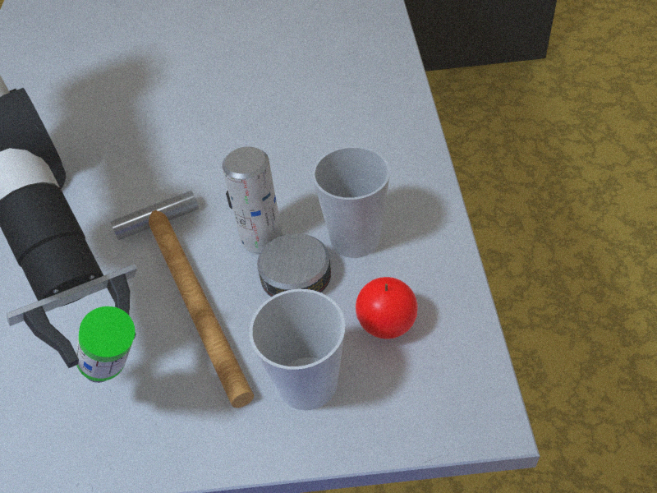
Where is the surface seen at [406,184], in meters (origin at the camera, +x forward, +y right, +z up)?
(0.918, 0.103, 0.083)

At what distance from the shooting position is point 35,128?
66.4 cm

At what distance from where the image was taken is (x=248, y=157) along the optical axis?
0.774 m

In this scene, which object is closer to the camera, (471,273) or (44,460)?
(44,460)

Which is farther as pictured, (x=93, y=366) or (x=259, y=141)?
(x=259, y=141)

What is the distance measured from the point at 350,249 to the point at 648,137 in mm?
1595

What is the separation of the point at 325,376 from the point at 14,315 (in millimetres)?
288

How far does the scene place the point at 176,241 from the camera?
2.790 ft

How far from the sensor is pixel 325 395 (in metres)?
0.698

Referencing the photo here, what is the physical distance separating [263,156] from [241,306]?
17.6 cm

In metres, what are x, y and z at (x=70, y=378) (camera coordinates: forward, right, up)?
(0.757, -0.284, -0.145)

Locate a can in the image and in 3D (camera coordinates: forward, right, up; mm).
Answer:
[294, 264], at (795, -39, -21)

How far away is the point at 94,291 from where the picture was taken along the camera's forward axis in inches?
26.14

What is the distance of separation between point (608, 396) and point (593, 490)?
0.740 feet

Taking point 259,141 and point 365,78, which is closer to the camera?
point 259,141

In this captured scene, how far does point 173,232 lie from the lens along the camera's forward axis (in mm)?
863

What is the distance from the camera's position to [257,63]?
3.693ft

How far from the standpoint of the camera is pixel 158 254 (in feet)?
2.846
